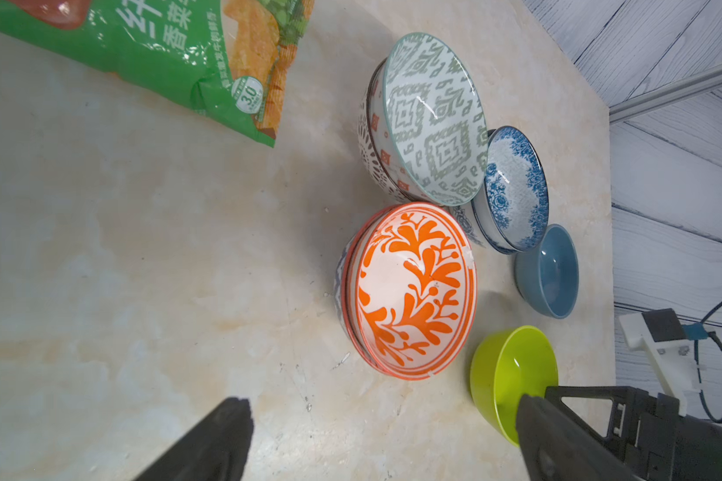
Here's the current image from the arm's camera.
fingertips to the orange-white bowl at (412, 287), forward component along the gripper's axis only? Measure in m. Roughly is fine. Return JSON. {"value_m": 0.14}
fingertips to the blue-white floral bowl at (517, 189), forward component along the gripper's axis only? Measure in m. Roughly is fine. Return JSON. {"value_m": 0.25}
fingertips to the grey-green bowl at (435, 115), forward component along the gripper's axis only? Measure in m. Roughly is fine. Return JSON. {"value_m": 0.22}
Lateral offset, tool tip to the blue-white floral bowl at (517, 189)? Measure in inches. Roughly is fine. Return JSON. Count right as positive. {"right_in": 6}
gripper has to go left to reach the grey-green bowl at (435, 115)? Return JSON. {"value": false}
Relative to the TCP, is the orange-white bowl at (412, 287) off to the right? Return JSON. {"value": true}
